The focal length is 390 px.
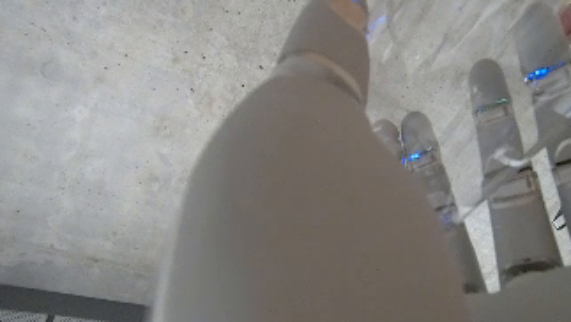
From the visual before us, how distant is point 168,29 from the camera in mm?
1009

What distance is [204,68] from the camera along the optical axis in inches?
41.90

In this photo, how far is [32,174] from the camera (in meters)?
1.16

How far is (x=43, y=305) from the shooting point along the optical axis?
134.3cm

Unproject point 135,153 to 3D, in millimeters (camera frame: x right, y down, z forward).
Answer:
(-398, -14, 1163)

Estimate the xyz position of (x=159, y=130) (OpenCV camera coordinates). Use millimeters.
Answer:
(-325, -71, 1137)

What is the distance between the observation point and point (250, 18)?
3.318 ft

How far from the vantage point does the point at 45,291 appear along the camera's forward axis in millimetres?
1375

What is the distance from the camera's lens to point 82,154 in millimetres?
1148

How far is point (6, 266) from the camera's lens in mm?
1307

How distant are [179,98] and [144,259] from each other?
552 mm

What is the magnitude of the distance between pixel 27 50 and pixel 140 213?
47.4 centimetres

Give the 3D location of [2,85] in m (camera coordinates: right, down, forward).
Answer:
(-0.634, -0.152, 1.040)

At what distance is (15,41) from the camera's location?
99.5cm

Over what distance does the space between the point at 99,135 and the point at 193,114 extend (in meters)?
0.24
